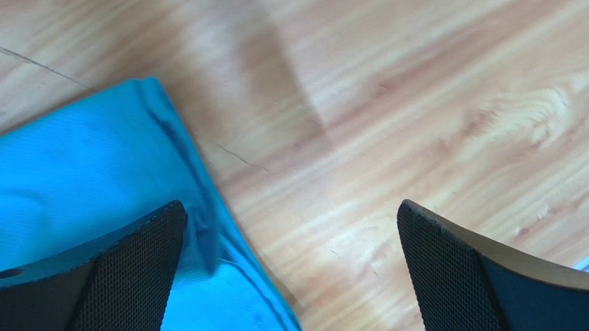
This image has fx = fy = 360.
Can you tell how far the surface at (144, 6) is from the camera?
[1] 23.9 cm
[2] 40.6 cm
[3] 68.7 cm
[4] 14.1 cm
4
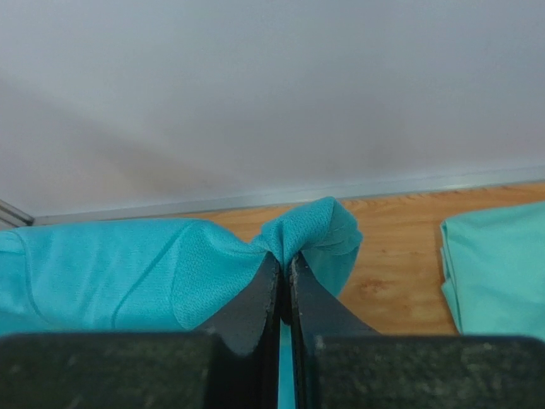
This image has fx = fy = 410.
Can you tell how far the surface at (48, 124) is from the camera?
[1] 192.1 cm
[2] 62.9 cm
[3] 109.9 cm
[4] 36.0 cm
2
